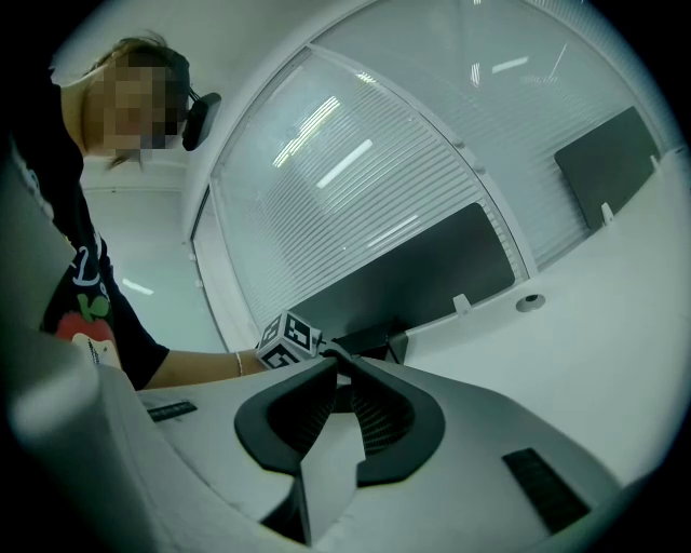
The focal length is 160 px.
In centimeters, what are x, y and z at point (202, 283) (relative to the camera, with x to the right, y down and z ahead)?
(-154.6, 9.2, 143.4)

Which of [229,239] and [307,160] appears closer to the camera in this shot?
[307,160]

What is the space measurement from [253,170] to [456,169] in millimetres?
975

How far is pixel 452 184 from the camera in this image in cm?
36.6

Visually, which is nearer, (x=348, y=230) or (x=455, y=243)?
(x=455, y=243)

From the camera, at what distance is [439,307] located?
1.334 feet

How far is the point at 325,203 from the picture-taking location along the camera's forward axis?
0.57 meters

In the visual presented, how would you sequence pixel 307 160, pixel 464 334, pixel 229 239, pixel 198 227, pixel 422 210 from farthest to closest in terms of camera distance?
pixel 198 227, pixel 229 239, pixel 307 160, pixel 422 210, pixel 464 334

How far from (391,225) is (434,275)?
19.4 centimetres

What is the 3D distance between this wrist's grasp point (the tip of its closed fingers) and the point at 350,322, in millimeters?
454

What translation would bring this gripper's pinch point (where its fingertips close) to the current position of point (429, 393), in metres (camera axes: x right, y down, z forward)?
(0.045, 0.000, -0.048)

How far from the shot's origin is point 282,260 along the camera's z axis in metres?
0.71

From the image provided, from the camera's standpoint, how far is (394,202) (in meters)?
0.45

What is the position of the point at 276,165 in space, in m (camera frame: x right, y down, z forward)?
(-0.328, -0.525, 0.664)

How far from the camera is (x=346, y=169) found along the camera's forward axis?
50.9 centimetres

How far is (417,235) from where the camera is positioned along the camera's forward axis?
40.6 centimetres

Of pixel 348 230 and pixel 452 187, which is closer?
pixel 452 187

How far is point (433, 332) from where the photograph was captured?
1.273 ft

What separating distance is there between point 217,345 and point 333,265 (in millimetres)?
1612

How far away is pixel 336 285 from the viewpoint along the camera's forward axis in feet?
1.80

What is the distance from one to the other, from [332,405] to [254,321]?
39.45 inches

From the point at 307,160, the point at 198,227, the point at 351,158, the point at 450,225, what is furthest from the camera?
the point at 198,227

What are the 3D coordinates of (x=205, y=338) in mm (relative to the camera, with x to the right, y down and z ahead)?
(-1379, 629, 1260)

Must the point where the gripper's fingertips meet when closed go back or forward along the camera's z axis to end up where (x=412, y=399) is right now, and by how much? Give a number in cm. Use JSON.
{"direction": "back", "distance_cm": 5.0}

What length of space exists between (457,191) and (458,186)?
16 millimetres

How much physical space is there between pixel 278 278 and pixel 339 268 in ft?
1.14

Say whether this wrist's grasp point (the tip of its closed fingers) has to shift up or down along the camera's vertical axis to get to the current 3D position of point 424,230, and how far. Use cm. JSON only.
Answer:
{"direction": "up", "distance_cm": 17.0}
